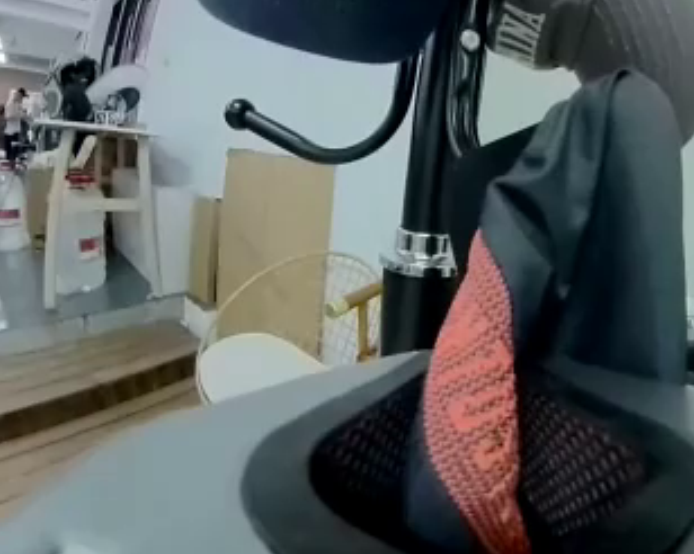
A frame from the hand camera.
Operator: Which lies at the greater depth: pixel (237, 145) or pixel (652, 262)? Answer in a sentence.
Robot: That would be pixel (237, 145).
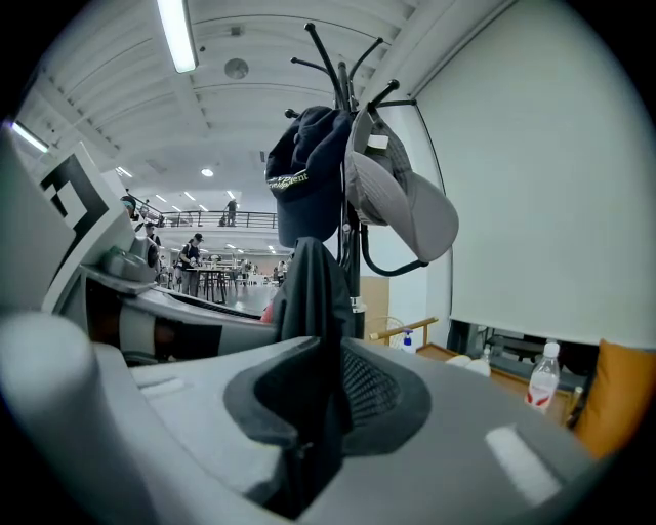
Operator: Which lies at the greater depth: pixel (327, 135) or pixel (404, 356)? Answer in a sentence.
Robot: That would be pixel (327, 135).
